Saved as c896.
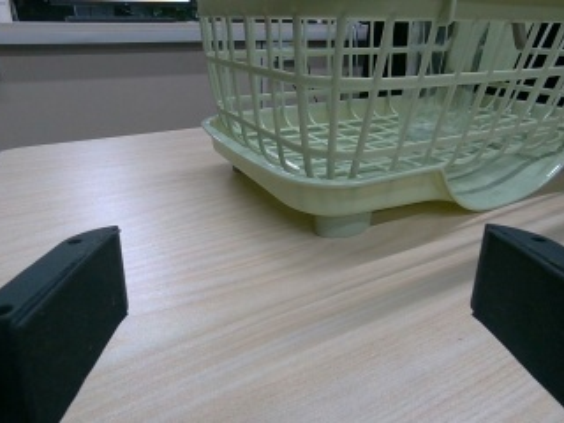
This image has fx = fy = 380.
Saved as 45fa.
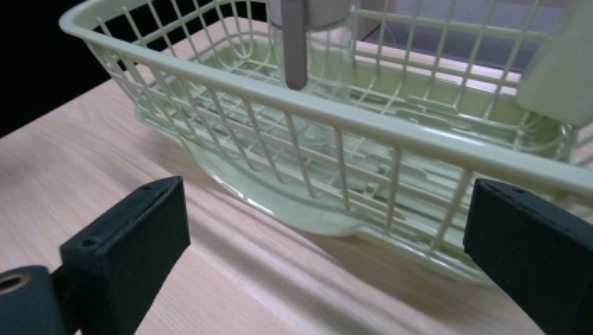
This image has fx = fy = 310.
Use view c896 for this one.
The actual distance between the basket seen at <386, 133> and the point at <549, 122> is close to 15.8 cm.
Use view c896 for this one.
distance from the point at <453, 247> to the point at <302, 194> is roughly 10.9 cm
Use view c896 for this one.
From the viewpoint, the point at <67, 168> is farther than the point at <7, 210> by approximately 8.7 cm.
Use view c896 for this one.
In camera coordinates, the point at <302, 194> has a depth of 24.2 cm.
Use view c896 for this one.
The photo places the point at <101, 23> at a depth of 135.0 cm.
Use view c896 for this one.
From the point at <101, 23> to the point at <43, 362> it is 159.1 cm.
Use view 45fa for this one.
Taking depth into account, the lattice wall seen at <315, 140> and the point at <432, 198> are 14.2 cm apart.
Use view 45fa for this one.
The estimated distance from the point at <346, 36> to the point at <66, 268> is 21.5 cm.
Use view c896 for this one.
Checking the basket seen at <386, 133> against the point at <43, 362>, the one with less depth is the point at <43, 362>.
